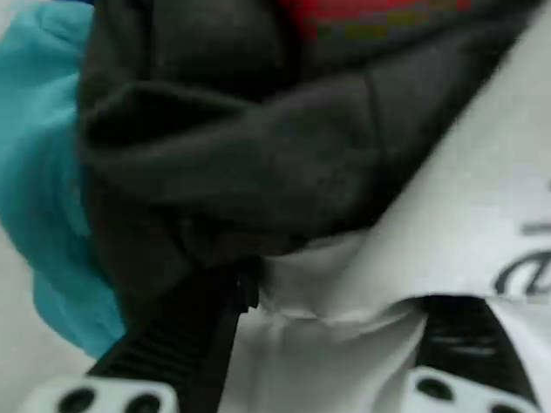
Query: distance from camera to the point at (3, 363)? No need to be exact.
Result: ~7in
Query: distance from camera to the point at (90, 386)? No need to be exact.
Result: ~3in
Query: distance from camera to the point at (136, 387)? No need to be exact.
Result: ~3in
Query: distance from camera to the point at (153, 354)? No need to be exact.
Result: ~3in
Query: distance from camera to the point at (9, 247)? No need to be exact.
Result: ~6in
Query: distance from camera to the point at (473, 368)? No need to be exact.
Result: ~3in
